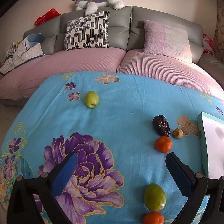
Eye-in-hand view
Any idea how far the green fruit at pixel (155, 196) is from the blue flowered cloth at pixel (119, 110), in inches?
I get 8.5 inches.
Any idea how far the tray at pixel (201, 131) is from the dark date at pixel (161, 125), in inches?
I get 5.0 inches.
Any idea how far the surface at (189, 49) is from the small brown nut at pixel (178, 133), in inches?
I get 31.7 inches.
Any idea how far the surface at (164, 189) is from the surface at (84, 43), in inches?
I get 36.8 inches.
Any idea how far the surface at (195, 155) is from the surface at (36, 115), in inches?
I get 17.5 inches.
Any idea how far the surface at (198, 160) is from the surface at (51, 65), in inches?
I get 31.7 inches.
